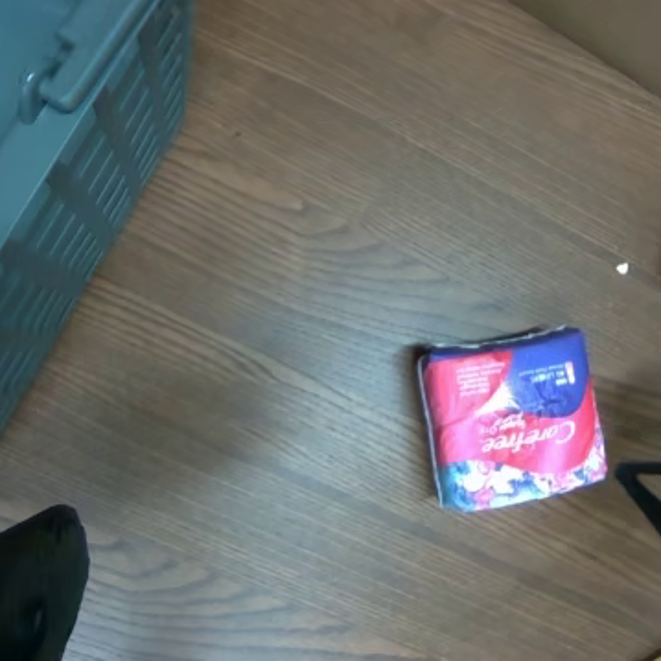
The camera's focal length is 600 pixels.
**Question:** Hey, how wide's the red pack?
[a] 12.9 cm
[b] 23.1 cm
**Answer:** [a]

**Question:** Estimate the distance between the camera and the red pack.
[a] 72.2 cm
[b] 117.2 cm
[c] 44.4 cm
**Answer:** [c]

